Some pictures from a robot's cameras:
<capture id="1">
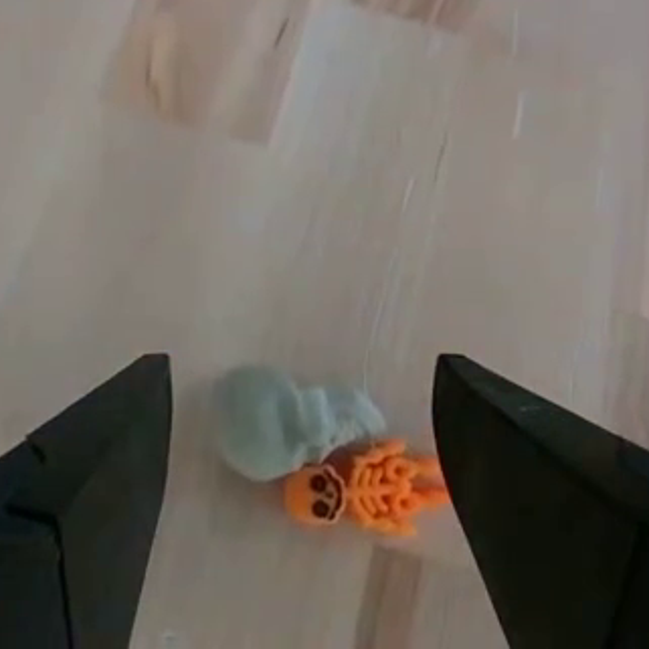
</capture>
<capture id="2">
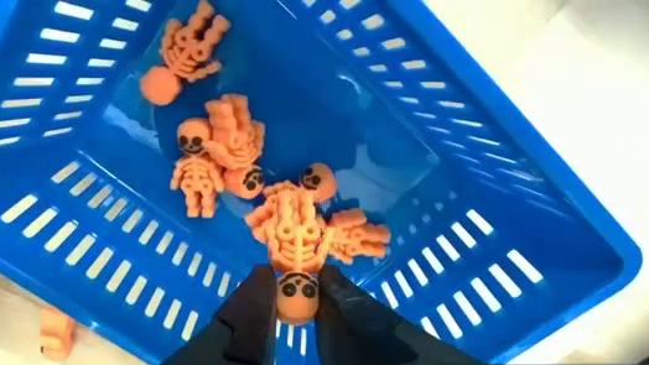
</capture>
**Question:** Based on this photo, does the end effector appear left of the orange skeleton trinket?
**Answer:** no

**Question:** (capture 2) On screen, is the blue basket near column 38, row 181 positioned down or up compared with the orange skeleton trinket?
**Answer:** down

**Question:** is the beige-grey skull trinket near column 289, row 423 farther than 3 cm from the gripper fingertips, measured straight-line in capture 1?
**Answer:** no

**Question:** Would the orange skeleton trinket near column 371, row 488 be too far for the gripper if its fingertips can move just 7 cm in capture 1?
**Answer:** no

